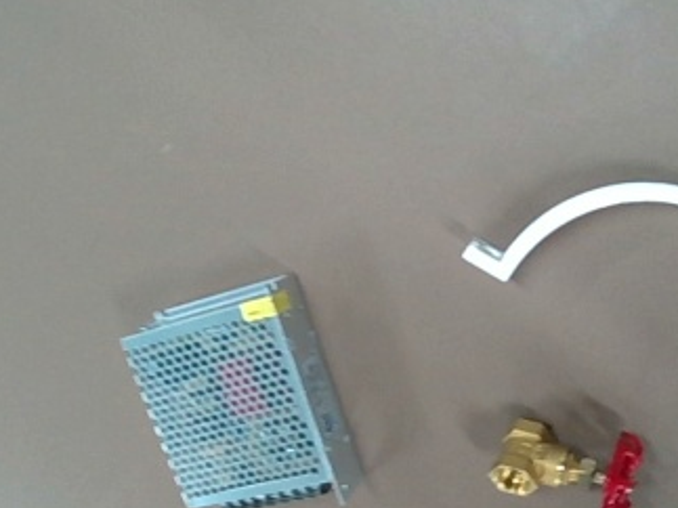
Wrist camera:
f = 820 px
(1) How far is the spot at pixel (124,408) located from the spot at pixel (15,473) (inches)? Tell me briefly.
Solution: Around 4.2 inches, point to point.
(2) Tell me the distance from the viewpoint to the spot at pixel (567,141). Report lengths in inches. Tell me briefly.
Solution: Close to 16.2 inches.
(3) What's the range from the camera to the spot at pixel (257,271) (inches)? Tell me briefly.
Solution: Somewhere near 19.0 inches.
